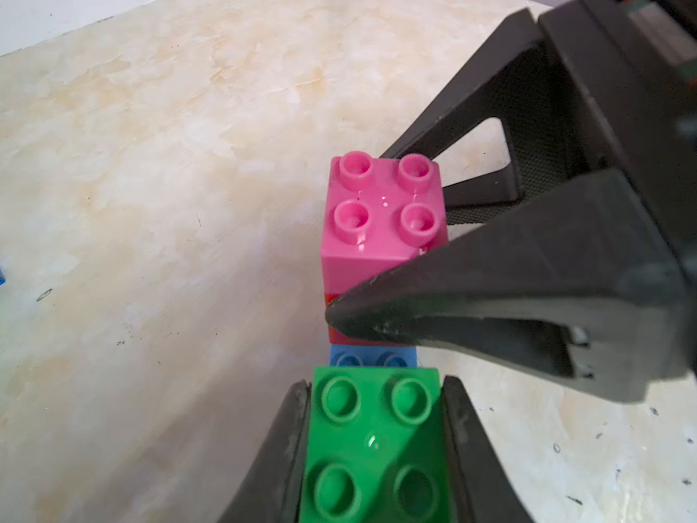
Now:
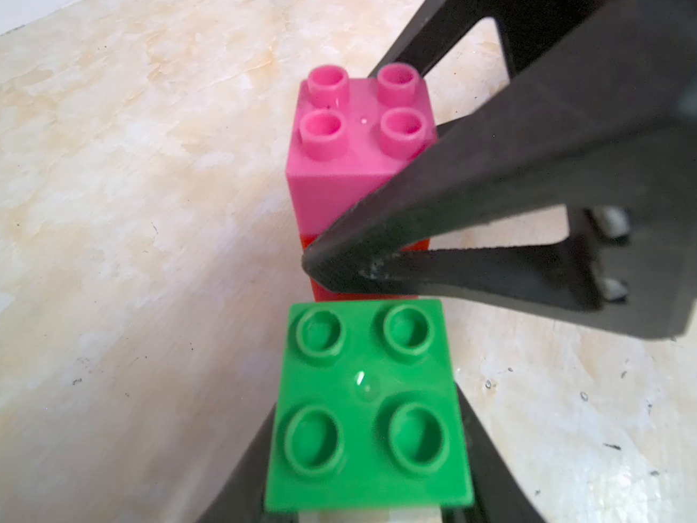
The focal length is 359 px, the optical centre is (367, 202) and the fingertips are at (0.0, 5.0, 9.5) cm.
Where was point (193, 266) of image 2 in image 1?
[227, 261]
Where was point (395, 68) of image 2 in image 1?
[413, 159]
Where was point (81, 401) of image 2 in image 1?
[122, 360]
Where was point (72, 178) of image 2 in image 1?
[136, 164]
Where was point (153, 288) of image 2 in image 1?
[191, 273]
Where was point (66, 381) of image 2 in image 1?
[112, 341]
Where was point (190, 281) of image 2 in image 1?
[222, 273]
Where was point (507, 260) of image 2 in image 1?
[499, 327]
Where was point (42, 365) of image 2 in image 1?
[95, 323]
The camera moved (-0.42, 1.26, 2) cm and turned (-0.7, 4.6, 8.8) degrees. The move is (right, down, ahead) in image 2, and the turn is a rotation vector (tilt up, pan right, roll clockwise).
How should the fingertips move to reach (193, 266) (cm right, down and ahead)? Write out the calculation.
Match in image 1: (227, 261)
Lens distortion: small
Corrected for the turn = (227, 261) rotated by (0.7, -4.6, -8.8) degrees = (204, 282)
Disparity in y = 282 - 266 = 16 px
Pixels from centre = 282 - 202 = 80 px
Depth = (focal length * move down - pixels from centre * move ahead) / disparity = (359 * 1.26 - 80 * 2) / 16 = (452.34 - 160) / 16 = 292.34 / 16 = 18.3 cm
Right of the camera = (x - centre x) * depth / focal length = (193 - 367) * 18.3 / 359 = -8.9 cm
Down from the camera = (y - centre y) * depth / focal length = (266 - 202) * 18.3 / 359 = 3.3 cm
From the fingertips = (right, down, depth) - fingertips = (-8.9, 3.3, 18.3) - (0.0, 5.0, 9.5) = (-8.9, -1.7, 8.8) cm
Would closing now pinch that exact spot? no
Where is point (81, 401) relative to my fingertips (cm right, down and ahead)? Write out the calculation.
Match in image 1: (122, 360)
Lens distortion: small, but non-square pixels can throw off triangulation
Depth by eye ~ 15.0 cm
Right of the camera ~ -12.0 cm
Down from the camera ~ 7.8 cm
From the fingertips = (right, down, depth) - fingertips = (-12.0, 7.8, 15.0) - (0.0, 5.0, 9.5) = (-12.0, 2.8, 5.5) cm
Would closing now pinch that exact spot? no
